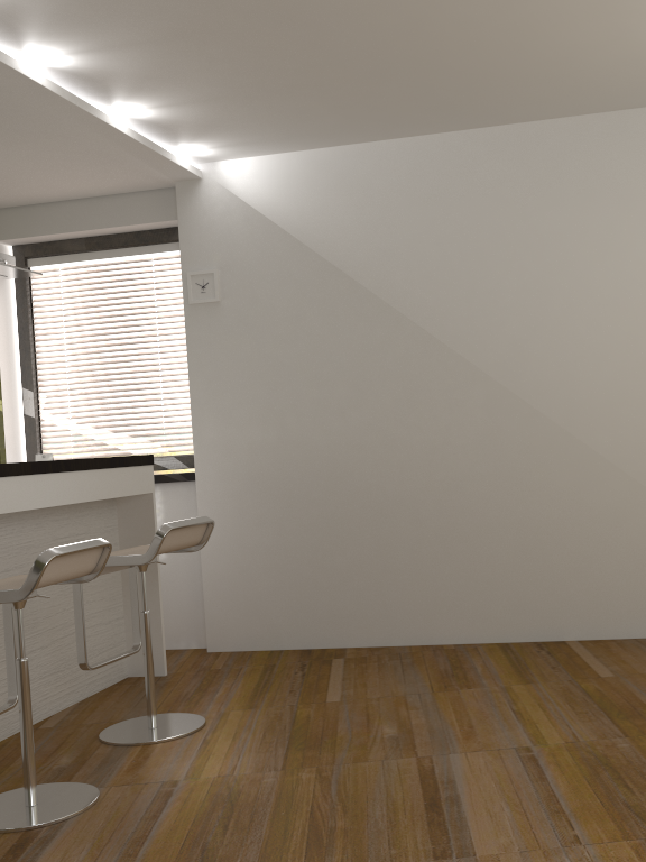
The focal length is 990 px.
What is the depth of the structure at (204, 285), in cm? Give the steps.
Endpoints: (203, 272), (203, 303)
Actual size: about 17.5 cm
Apparent size = 303 - 272 = 31 px
Depth = focal length * actual size / apparent size = 990 * 17.5 / 31 = 558.9 cm
